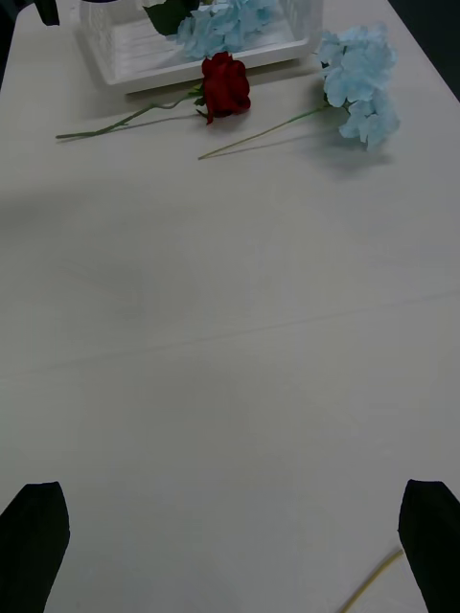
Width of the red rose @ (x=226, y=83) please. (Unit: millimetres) 68
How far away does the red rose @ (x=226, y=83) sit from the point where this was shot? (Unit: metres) 0.534
